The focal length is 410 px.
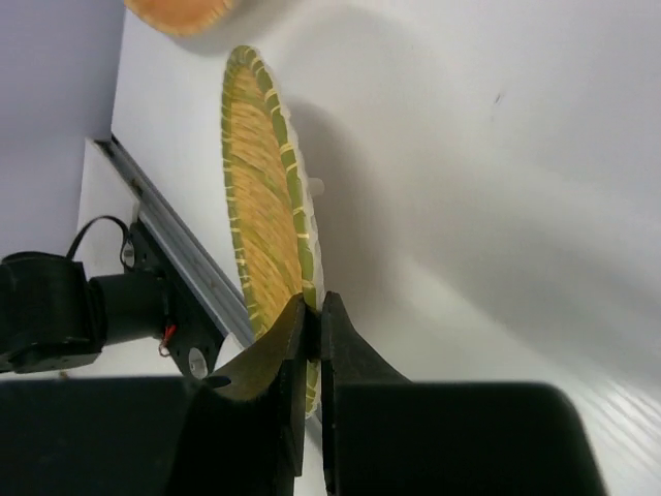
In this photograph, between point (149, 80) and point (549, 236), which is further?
point (149, 80)

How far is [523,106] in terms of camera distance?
15.7cm

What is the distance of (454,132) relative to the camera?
0.583 ft

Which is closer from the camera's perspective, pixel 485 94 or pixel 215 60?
pixel 485 94

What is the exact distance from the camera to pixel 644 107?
0.429ft

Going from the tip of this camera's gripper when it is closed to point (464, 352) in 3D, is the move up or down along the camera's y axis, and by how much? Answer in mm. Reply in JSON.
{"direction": "down", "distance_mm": 26}

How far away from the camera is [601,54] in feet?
0.453

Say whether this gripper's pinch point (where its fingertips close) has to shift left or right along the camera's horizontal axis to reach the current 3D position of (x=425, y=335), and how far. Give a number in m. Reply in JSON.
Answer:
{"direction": "right", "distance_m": 0.049}

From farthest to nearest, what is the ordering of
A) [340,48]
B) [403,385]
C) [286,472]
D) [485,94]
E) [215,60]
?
[215,60] → [340,48] → [485,94] → [286,472] → [403,385]

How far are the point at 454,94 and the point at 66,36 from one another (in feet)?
1.589

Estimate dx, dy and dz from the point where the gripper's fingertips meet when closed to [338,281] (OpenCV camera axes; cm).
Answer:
(0.8, -0.2, 8.4)

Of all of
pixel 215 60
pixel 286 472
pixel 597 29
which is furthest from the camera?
pixel 215 60

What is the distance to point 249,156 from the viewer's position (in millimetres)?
227

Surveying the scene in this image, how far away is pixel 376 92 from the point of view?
0.674 feet

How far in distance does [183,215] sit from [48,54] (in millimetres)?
283

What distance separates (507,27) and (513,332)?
0.121 meters

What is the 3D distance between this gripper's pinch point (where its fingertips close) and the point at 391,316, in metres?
0.070

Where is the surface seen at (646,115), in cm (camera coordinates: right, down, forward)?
(10.2, -4.4, 13.1)

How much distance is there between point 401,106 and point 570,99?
7.4 centimetres

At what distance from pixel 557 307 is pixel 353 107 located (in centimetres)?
13.7

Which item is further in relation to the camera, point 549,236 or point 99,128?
point 99,128

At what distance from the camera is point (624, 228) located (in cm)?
13.7

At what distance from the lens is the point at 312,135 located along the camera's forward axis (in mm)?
239

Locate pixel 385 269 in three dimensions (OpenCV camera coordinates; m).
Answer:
(0.027, 0.009, 0.209)

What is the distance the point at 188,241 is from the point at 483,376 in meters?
0.276

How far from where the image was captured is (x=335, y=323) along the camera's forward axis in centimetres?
11.1

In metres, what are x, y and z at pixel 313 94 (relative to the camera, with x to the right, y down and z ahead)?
(-0.011, -0.091, 0.237)
